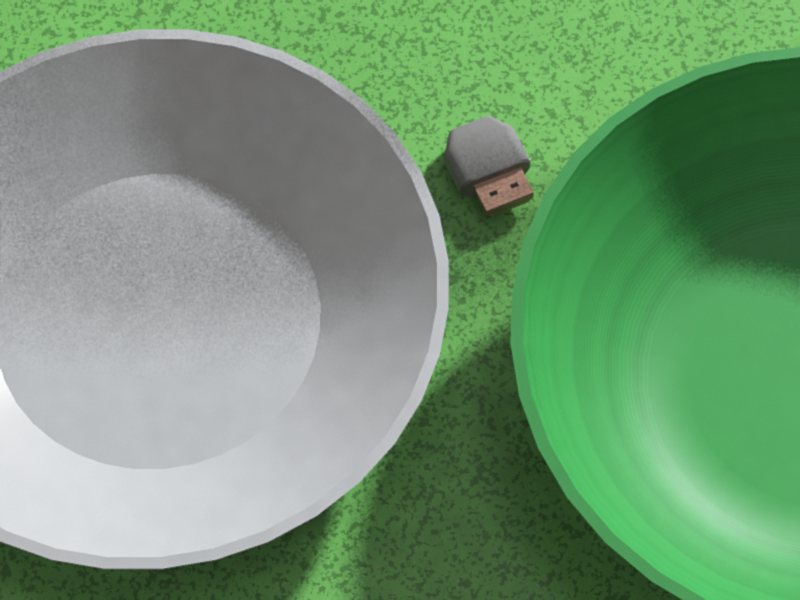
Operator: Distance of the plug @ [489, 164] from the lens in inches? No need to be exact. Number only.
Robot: 25
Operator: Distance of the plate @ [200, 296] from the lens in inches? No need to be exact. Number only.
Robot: 24
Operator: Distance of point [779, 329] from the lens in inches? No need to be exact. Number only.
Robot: 24
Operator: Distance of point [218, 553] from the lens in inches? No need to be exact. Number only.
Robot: 22
